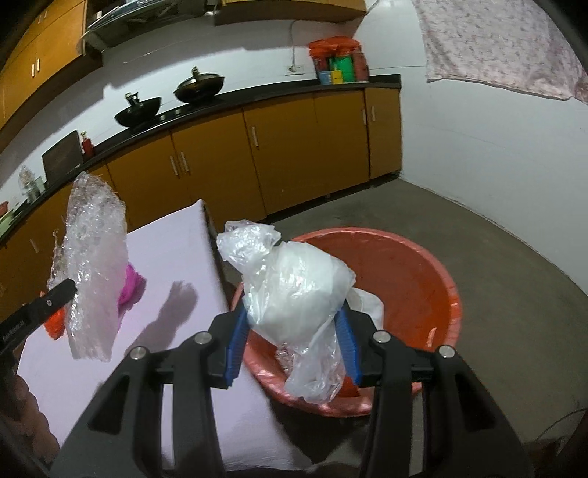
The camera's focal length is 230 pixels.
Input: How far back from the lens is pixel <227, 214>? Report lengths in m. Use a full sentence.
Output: From where the picture was taken, pixel <227, 214> is about 1.243 m away.
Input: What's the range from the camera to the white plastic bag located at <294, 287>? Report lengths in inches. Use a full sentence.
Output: Along the camera's viewing axis, the white plastic bag located at <294, 287> is 3.7 in out.
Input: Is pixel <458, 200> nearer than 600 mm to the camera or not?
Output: No
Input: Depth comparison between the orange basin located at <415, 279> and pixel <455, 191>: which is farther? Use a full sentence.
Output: Between the orange basin located at <415, 279> and pixel <455, 191>, the greater distance from the camera belongs to pixel <455, 191>.
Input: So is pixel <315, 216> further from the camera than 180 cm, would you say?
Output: No
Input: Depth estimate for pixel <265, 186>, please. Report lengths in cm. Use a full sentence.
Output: From where the picture was taken, pixel <265, 186> is about 126.2 cm away.
